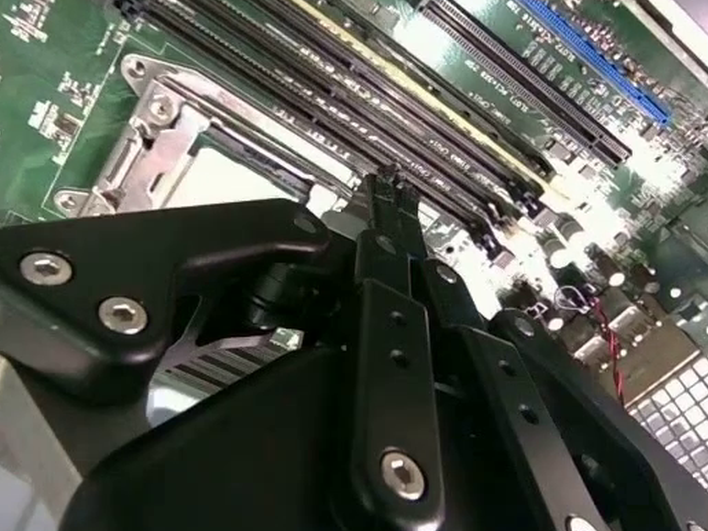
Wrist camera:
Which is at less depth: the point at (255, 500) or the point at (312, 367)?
The point at (255, 500).
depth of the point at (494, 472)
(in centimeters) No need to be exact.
8 cm.
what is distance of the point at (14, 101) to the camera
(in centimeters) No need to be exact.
17 cm.
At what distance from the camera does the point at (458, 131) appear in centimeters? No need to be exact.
18 cm.
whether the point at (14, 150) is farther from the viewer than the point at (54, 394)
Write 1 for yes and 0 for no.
1
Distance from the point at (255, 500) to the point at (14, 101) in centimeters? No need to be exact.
16 cm.
